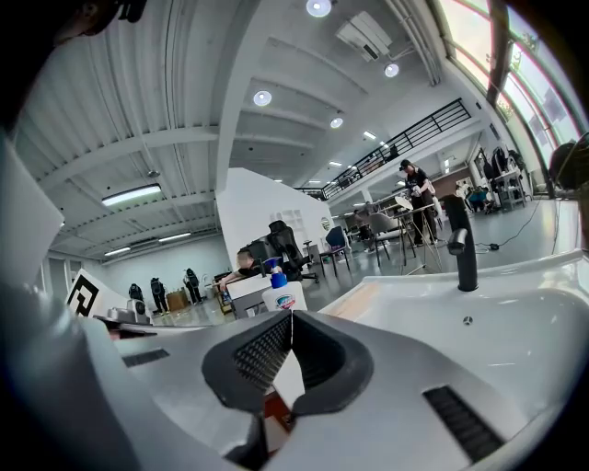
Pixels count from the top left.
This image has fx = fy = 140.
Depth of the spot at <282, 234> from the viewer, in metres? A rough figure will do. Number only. 2.11
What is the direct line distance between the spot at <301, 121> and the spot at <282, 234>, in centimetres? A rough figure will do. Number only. 598
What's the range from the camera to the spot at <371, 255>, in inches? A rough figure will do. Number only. 110
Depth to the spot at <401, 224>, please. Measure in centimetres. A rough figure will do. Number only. 150
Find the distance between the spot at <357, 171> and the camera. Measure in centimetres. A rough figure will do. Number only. 580
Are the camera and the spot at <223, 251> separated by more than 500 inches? No
